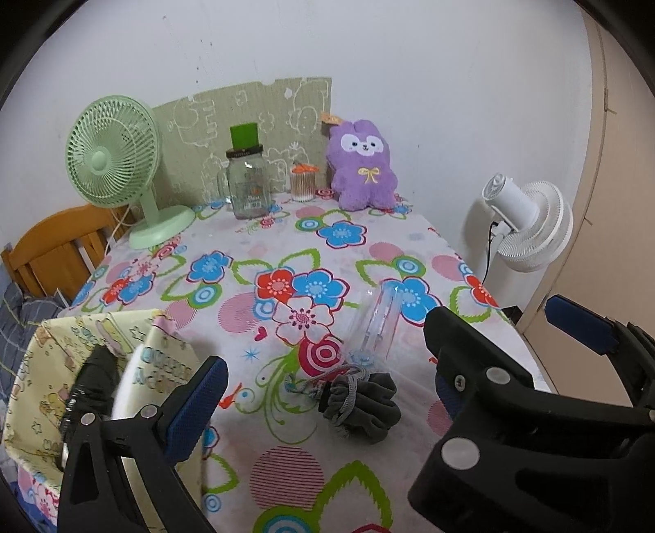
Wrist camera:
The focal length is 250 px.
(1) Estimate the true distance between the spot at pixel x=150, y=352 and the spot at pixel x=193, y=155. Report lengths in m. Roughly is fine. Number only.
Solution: 0.55
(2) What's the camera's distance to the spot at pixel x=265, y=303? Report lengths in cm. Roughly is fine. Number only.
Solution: 29
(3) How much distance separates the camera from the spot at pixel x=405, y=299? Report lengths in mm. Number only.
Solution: 297
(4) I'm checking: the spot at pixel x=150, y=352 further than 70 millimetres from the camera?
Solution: yes
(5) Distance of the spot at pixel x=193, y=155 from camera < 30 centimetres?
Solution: no
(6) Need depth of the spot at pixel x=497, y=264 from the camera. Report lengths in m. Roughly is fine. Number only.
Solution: 0.89
